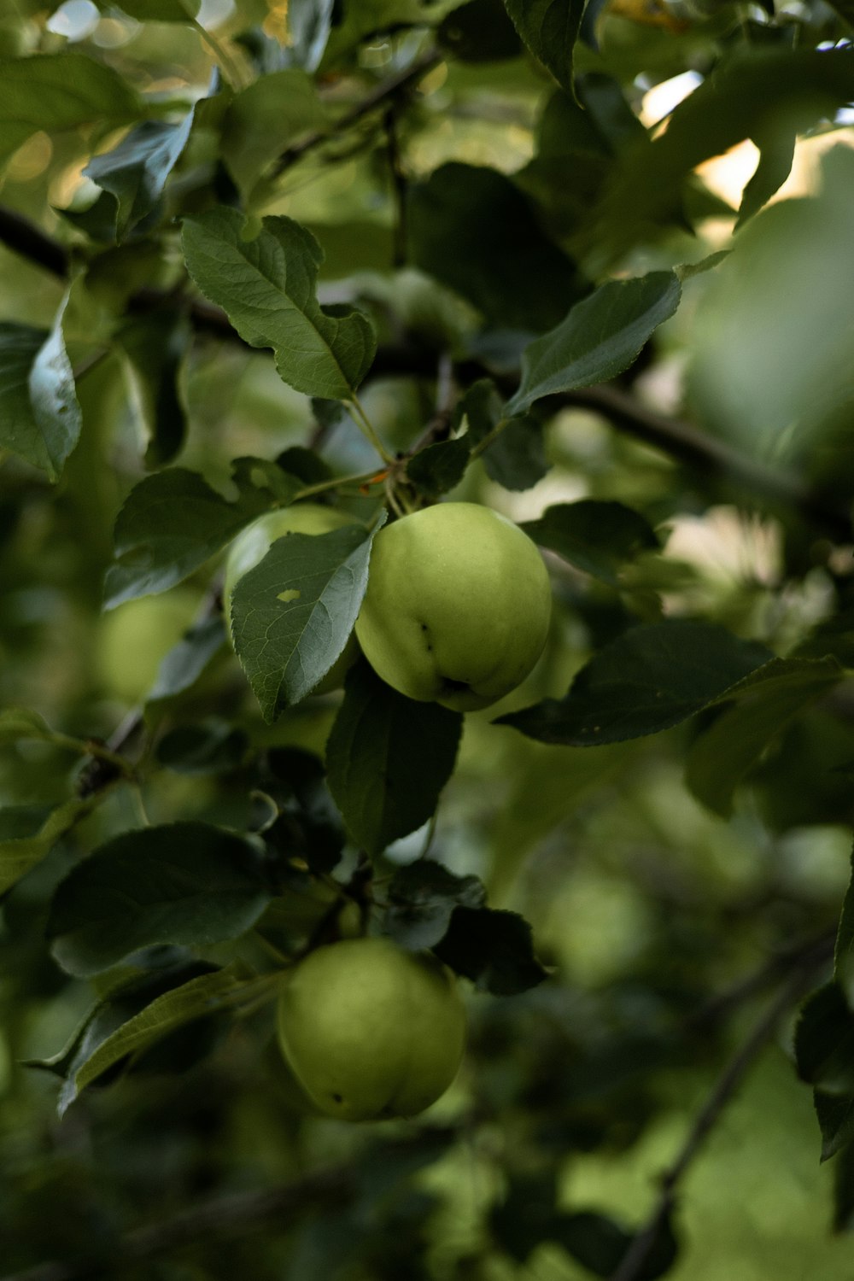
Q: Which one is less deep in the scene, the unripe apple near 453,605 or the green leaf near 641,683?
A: The unripe apple near 453,605 and the green leaf near 641,683 differ in depth, and the closer of them is the unripe apple.
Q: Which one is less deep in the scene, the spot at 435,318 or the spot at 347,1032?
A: The spot at 435,318 and the spot at 347,1032 differ in depth, and the closer of them is the spot at 347,1032.
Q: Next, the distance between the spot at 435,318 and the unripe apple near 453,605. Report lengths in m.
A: The distance from the spot at 435,318 to the unripe apple near 453,605 is 0.251 m.
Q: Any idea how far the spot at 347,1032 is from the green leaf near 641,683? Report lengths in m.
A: distance from the spot at 347,1032 to the green leaf near 641,683 is roughly 0.142 m
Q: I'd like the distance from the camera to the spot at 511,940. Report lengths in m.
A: The distance from the camera to the spot at 511,940 is 0.475 m.
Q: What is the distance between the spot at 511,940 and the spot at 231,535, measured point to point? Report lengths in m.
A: The actual distance between the spot at 511,940 and the spot at 231,535 is close to 0.154 m.
